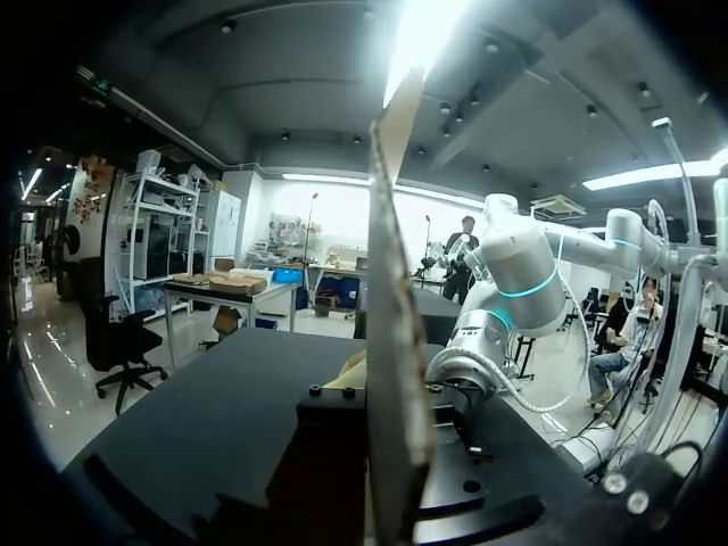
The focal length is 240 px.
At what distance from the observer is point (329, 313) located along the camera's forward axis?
3.921 m

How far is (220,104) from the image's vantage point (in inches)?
85.23

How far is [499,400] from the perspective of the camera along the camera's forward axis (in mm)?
419

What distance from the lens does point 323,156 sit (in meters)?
4.177

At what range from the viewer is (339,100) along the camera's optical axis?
2644 millimetres

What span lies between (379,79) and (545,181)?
3.963 metres

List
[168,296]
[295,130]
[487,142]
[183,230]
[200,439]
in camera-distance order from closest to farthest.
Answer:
[200,439] < [168,296] < [183,230] < [487,142] < [295,130]

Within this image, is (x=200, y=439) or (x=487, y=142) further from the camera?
(x=487, y=142)

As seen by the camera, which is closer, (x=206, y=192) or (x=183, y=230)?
(x=183, y=230)

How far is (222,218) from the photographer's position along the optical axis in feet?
10.585

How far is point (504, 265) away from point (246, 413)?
0.457 meters

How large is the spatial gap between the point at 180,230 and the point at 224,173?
1.884 meters

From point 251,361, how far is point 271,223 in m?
4.671

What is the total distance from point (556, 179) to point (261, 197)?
621.0cm

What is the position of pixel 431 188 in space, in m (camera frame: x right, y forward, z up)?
(1.228, 4.754, 1.988)

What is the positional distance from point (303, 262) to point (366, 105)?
9.422 feet

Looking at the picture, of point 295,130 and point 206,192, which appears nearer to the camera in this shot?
point 206,192

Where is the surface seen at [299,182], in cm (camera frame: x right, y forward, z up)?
(-156.9, 457.7, 207.9)

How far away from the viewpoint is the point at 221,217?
3.182 m

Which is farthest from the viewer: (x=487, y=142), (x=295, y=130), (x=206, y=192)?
(x=295, y=130)

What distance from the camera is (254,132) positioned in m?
3.423

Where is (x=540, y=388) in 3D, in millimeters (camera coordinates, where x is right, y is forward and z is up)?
(1615, 1736, -1041)

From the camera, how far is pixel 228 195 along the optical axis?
323.6 cm
